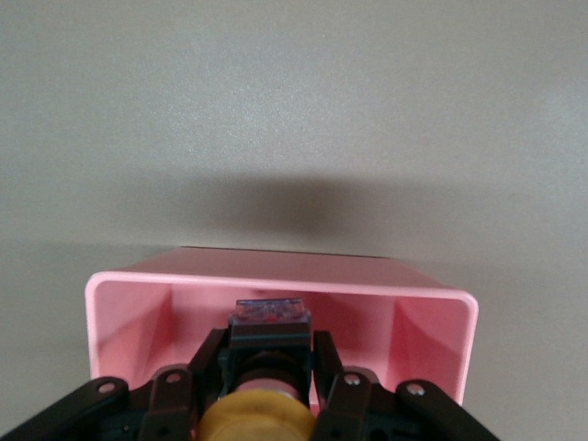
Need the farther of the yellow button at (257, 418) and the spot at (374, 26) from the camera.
the spot at (374, 26)
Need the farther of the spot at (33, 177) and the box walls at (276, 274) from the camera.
the spot at (33, 177)
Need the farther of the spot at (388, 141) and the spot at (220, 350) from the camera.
the spot at (388, 141)
